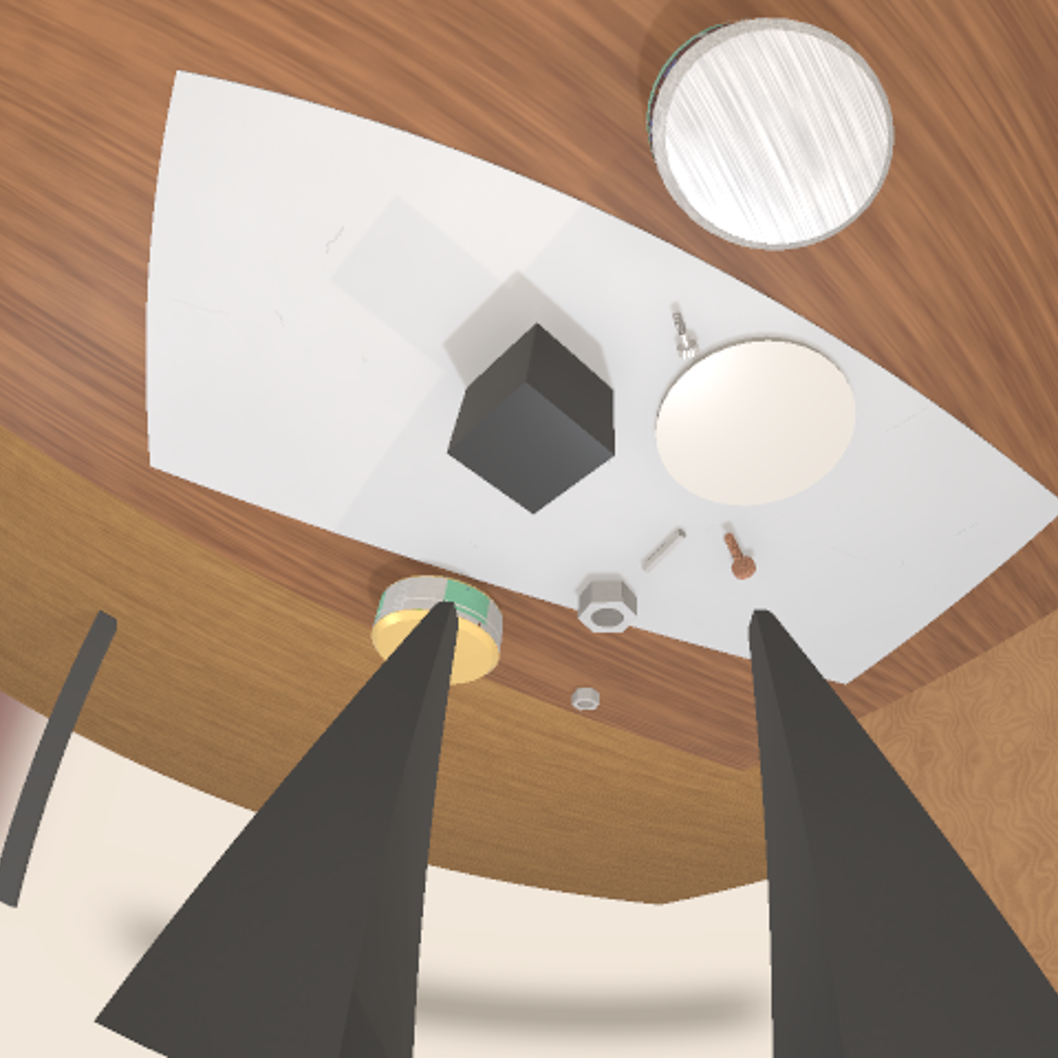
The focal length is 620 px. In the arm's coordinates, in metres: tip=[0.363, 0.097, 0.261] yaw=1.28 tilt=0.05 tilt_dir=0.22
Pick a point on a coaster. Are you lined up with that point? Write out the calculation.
Coaster: at (754, 422)
Going straight down, the gripper lands at: (603, 226)
Gap right in the image ≈ 0.075 m
Gap up in the image ≈ -0.093 m
Image right, in the arm's axes = (cos(yaw), sin(yaw)) = (cos(1.28), sin(1.28)) = (0.287, 0.958)
Image up, in the arm's axes = (-sin(yaw), cos(yaw)) = (-0.958, 0.287)
Move = gap right × image right + gap up × image up = 0.075 × (0.287, 0.958) + (-0.093) × (-0.958, 0.287) = (0.111, 0.045) m
Target = tip + move = (0.363, 0.097) + (0.111, 0.045) = (0.474, 0.142) m
Distance to move = √(0.111² + 0.045²) = 0.120 m
Lined up (within 0.02 m)? 0.120 ≥ 0.02, so no
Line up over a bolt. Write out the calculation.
Bolt: at (686, 342)
Going straight down, the gripper lands at: (603, 226)
Gap right in the image ≈ 0.037 m
Gap up in the image ≈ -0.050 m
Image right, in the arm's axes = (cos(yaw), sin(yaw)) = (cos(1.28), sin(1.28)) = (0.287, 0.958)
Image up, in the arm's axes = (-sin(yaw), cos(yaw)) = (-0.958, 0.287)
Move = gap right × image right + gap up × image up = 0.037 × (0.287, 0.958) + (-0.050) × (-0.958, 0.287) = (0.059, 0.021) m
Target = tip + move = (0.363, 0.097) + (0.059, 0.021) = (0.422, 0.118) m
Distance to move = √(0.059² + 0.021²) = 0.063 m
Lined up before the move (within 0.02 m)? 0.063 ≥ 0.02, so no
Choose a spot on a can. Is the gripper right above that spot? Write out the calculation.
Can: at (770, 133)
Going straight down, the gripper lands at: (603, 226)
Gap right in the image ≈ 0.053 m
Gap up in the image ≈ 0.048 m
Image right, in the arm's axes = (cos(yaw), sin(yaw)) = (cos(1.28), sin(1.28)) = (0.287, 0.958)
Image up, in the arm's axes = (-sin(yaw), cos(yaw)) = (-0.958, 0.287)
Move = gap right × image right + gap up × image up = 0.053 × (0.287, 0.958) + 0.048 × (-0.958, 0.287) = (-0.031, 0.065) m
Target = tip + move = (0.363, 0.097) + (-0.031, 0.065) = (0.332, 0.162) m
Distance to move = √((-0.031)² + 0.065²) = 0.072 m
Lined up (within 0.02 m)? 0.072 ≥ 0.02, so no
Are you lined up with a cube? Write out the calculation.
Cube: at (534, 422)
Going straight down, the gripper lands at: (603, 226)
Gap right in the image ≈ -0.025 m
Gap up in the image ≈ -0.063 m
Image right, in the arm's axes = (cos(yaw), sin(yaw)) = (cos(1.28), sin(1.28)) = (0.287, 0.958)
Image up, in the arm's axes = (-sin(yaw), cos(yaw)) = (-0.958, 0.287)
Move = gap right × image right + gap up × image up = -0.025 × (0.287, 0.958) + (-0.063) × (-0.958, 0.287) = (0.053, -0.042) m
Target = tip + move = (0.363, 0.097) + (0.053, -0.042) = (0.416, 0.055) m
Distance to move = √(0.053² + (-0.042)²) = 0.068 m
Lined up (within 0.02 m)? 0.068 ≥ 0.02, so no
